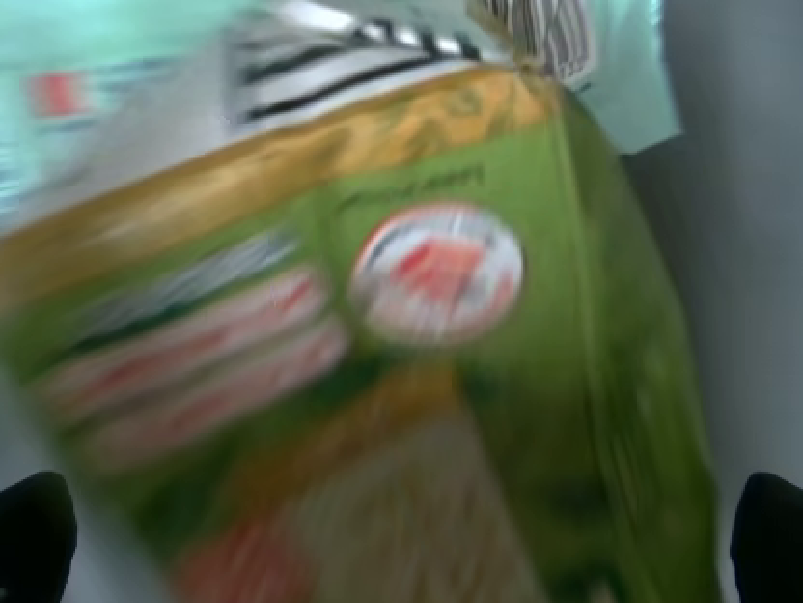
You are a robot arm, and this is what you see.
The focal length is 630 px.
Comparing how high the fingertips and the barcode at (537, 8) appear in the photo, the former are lower.
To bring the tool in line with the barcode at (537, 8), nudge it right.
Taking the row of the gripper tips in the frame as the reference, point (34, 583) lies below it.
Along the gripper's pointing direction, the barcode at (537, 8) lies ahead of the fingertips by 16 mm.
